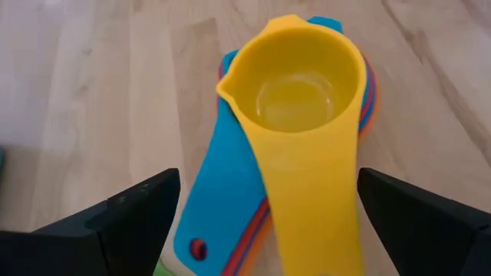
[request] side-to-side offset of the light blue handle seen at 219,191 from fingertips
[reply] left by 23 millimetres
